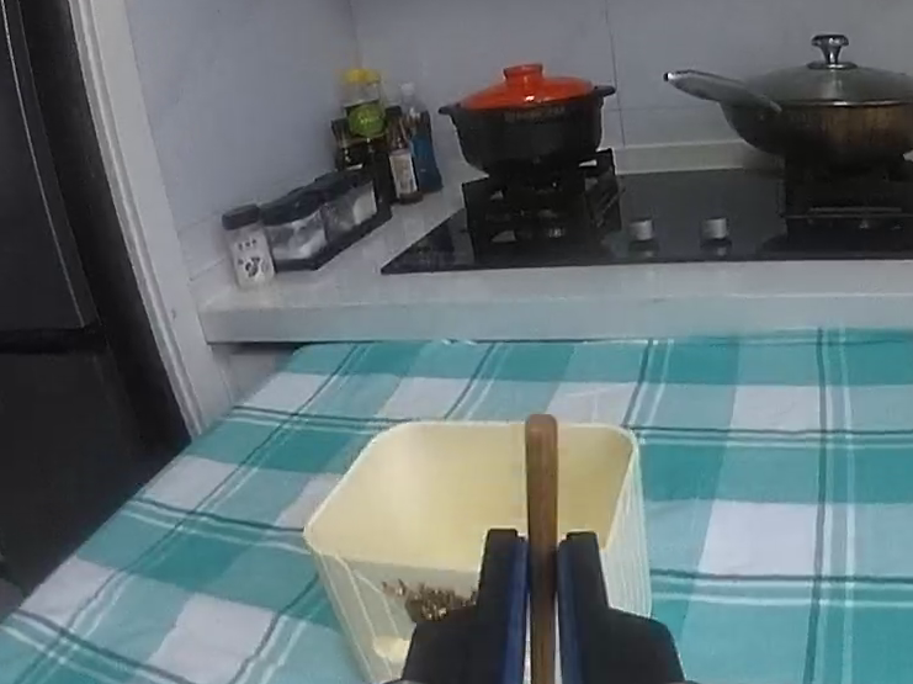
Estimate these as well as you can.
### Facing the lens head-on, would the wok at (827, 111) be off to your right or left?
Left

### Is the strip of image to the left of the wok wider than the strip to its right?
Yes

